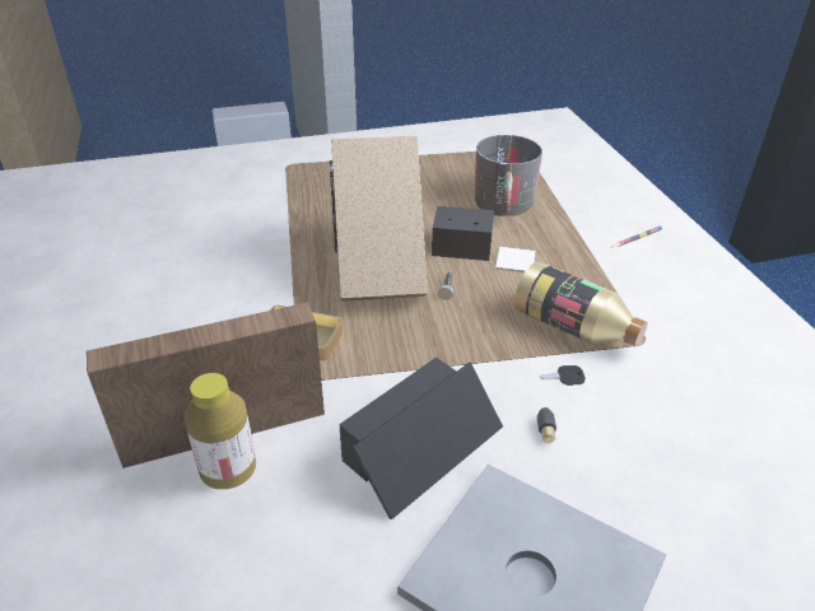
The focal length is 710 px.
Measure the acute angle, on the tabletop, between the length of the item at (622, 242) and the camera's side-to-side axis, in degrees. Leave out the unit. 32
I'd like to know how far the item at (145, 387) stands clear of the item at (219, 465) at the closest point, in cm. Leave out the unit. 0.5
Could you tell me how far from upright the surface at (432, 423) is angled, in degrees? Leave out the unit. 40
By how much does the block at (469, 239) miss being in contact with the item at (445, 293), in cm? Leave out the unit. 5.1
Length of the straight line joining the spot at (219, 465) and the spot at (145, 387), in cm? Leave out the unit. 9.2
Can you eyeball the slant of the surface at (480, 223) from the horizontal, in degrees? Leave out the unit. 1
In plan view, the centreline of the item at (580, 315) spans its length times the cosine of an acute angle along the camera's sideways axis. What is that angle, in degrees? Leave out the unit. 38
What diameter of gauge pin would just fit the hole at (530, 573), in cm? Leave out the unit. 4.0
